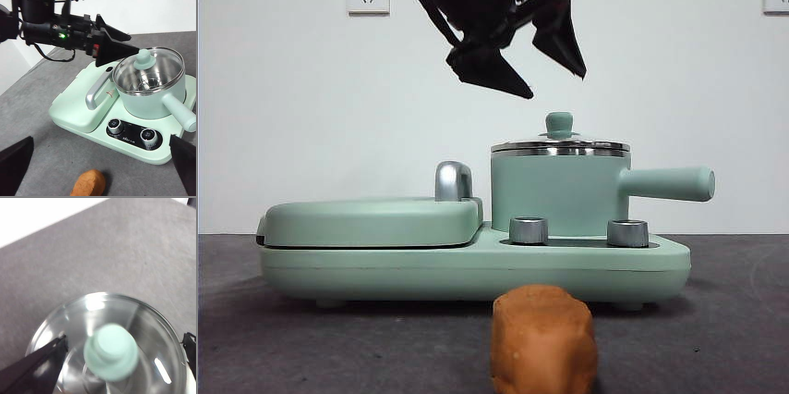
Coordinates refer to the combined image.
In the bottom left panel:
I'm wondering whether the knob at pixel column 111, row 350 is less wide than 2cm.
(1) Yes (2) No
(2)
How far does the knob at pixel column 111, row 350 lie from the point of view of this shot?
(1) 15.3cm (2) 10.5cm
(1)
